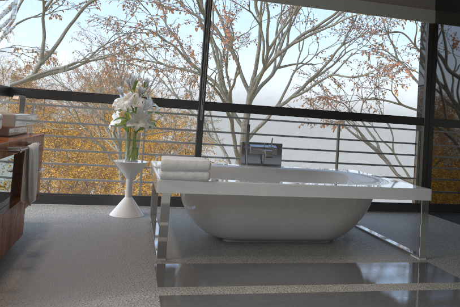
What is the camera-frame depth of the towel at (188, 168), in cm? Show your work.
Edges: (160, 167), (210, 169)
Physical size parallel to the image plane ≈ 33.2 cm
Size in pixels = √((210 − 160)² + (169 − 167)²) = 50 px
Focal length ≈ 500 px
Depth = focal length × physical size ÷ size in pixels = 500 × 33.2 ÷ 50 = 332.0 cm
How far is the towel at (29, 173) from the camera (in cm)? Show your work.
Edges: (34, 142), (29, 205)
Physical size parallel to the image plane ≈ 38.5 cm
Size in pixels = √((34 − 29)² + (205 − 142)²) = 63 px
Depth = focal length × physical size ÷ size in pixels = 500 × 38.5 ÷ 63 = 305.6 cm
